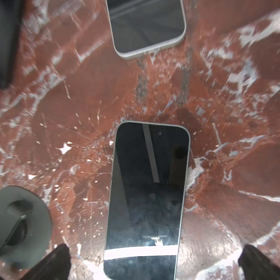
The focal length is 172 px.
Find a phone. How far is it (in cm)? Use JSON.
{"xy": [147, 201], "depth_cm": 16.6}
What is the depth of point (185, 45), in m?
0.167
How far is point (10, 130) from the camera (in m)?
0.195
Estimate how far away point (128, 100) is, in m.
0.175
